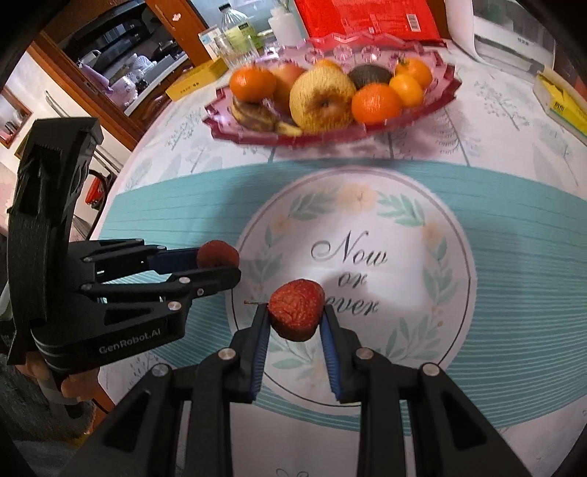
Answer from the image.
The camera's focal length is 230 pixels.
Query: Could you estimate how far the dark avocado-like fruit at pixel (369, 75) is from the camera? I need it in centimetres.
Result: ~16.1 cm
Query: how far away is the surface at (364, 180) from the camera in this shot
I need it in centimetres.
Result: ~18.4 cm
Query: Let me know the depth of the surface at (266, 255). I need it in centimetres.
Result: ~18.8 cm
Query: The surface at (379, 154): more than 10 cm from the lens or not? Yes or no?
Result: Yes
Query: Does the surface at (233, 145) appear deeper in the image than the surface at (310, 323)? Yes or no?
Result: Yes
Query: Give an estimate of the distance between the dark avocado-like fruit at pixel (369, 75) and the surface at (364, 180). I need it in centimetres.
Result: ~11.5 cm
